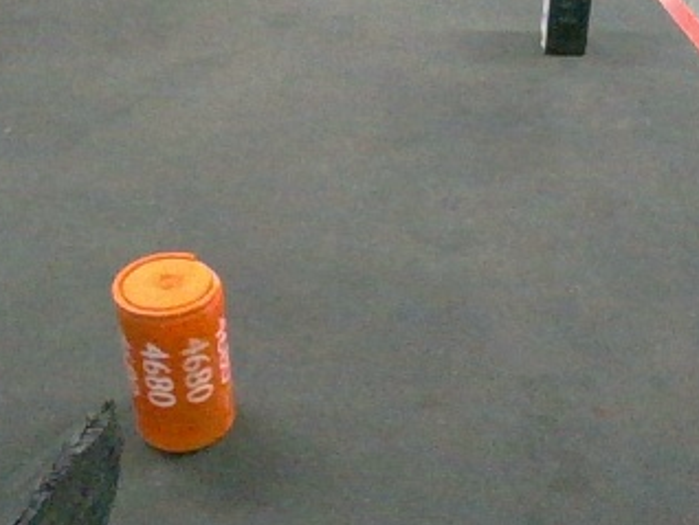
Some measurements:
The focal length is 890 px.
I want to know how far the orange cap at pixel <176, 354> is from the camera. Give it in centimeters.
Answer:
about 36.7 centimeters
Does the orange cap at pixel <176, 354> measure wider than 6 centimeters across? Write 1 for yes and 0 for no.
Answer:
0
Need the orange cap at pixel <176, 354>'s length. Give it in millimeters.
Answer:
about 89 millimeters
